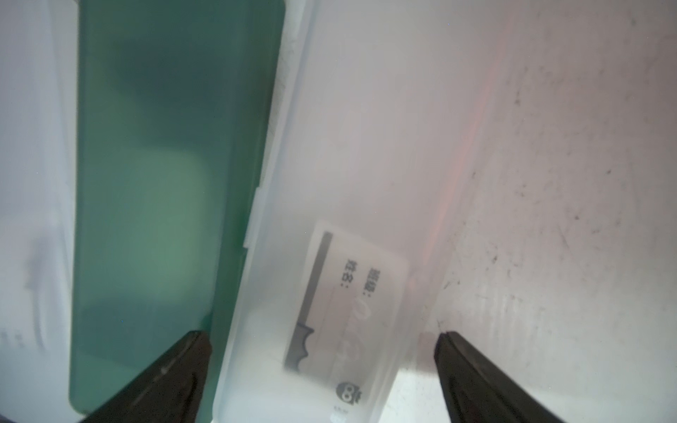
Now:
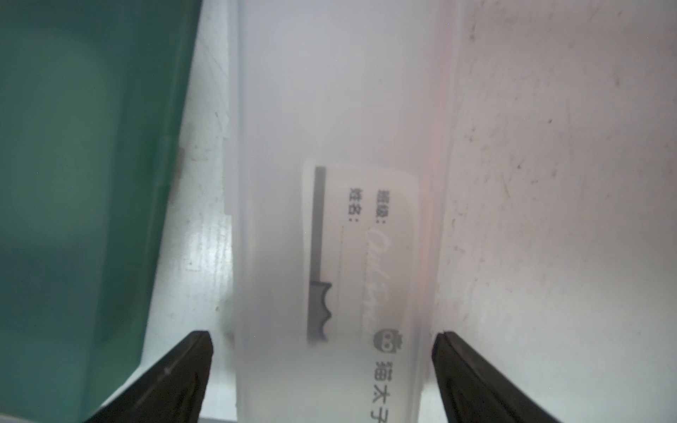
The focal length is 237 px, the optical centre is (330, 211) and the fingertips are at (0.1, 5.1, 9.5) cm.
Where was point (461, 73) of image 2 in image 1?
[504, 136]
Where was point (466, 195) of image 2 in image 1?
[520, 247]
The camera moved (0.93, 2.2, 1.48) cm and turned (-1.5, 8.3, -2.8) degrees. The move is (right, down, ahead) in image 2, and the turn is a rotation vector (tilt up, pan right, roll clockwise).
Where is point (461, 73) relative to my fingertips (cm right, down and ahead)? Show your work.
In image 1: (504, 136)
Lens distortion: small
Corrected for the turn = (504, 136) rotated by (1.5, -8.3, 2.8) degrees = (460, 143)
Disparity in y = 143 - 73 = 70 px
Pixels from centre = 143 - 211 = -68 px
Depth = (focal length * move down - pixels from centre * move ahead) / disparity = (237 * 2.2 - (-68) * 1.48) / 70 = (521.4 - (-100.64)) / 70 = 622.04 / 70 = 8.9 cm
Right of the camera ~ 4.9 cm
Down from the camera ~ -4.8 cm
From the fingertips = (right, down, depth) - fingertips = (4.9, -4.8, 8.9) - (0.1, 5.1, 9.5) = (4.8, -9.9, -0.6) cm
Is that point where the fingertips would close? no
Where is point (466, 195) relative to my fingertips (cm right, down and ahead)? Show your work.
In image 1: (520, 247)
Lens distortion: small
Corrected for the turn = (520, 247) rotated by (1.5, -8.3, 2.8) degrees = (467, 245)
Disparity in y = 245 - 195 = 50 px
Pixels from centre = 245 - 211 = 34 px
Depth = (focal length * move down - pixels from centre * move ahead) / disparity = (237 * 2.2 - 34 * 1.48) / 50 = (521.4 - 50.32) / 50 = 471.08 / 50 = 9.4 cm
Right of the camera = (x - centre x) * depth / focal length = (466 - 330) * 9.4 / 237 = 5.4 cm
Down from the camera = (y - centre y) * depth / focal length = (195 - 211) * 9.4 / 237 = -0.6 cm
From the fingertips = (right, down, depth) - fingertips = (5.4, -0.6, 9.4) - (0.1, 5.1, 9.5) = (5.3, -5.7, -0.1) cm
Is that point where the fingertips would close? no
